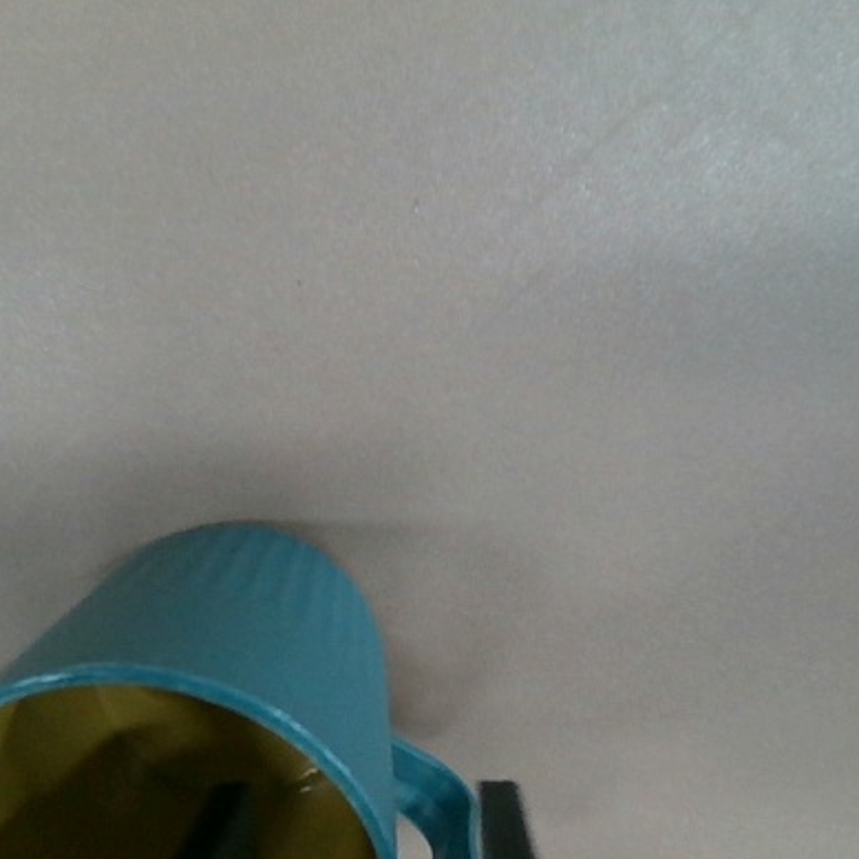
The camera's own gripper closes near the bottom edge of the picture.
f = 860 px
how far left-right is the cup at pixel [239, 621] relative to the hand
A: left 2.0cm
B: right 2.0cm
A
Looking at this photo, what's the depth of the cup at pixel [239, 621]?
A: 14.6cm
B: 7.2cm
A
